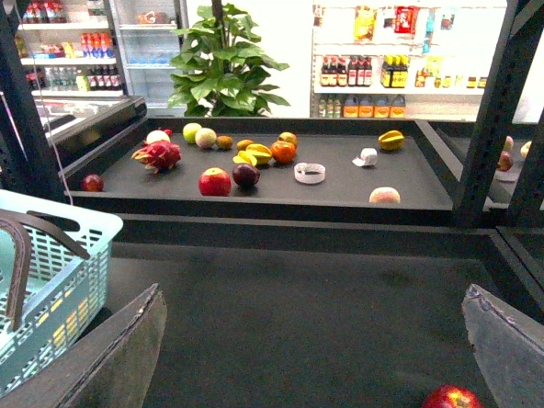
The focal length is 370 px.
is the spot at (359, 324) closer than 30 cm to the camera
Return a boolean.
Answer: false
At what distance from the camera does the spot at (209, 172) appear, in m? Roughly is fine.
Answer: 1.04
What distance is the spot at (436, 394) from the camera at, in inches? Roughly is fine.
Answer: 18
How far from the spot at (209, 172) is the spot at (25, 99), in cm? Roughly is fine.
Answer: 45
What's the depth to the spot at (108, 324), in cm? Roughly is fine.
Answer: 8
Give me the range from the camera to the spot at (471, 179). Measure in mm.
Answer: 748
